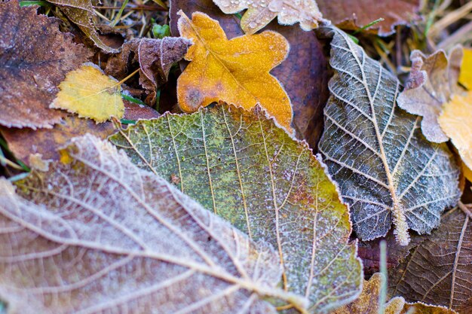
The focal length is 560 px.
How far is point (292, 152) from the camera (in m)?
0.179
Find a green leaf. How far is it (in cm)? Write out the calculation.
Position in the image: (381, 150)
Opposite edges: (326, 28), (420, 233)
Apparent span = sqrt((420 - 326)^2 + (233 - 28)^2) = 226 px
Actual span ≈ 7.8 cm
Depth = focal length * actual span / apparent span = 560 * 7.8 / 226 = 19.3 cm
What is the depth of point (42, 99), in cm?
17.5
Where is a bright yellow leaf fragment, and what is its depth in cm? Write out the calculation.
Position in the image: (231, 68)
Opposite edges: (180, 34), (289, 99)
Apparent span = sqrt((289 - 180)^2 + (99 - 34)^2) = 127 px
Actual span ≈ 4.3 cm
Depth = focal length * actual span / apparent span = 560 * 4.3 / 127 = 19.0 cm
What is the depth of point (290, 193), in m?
0.177
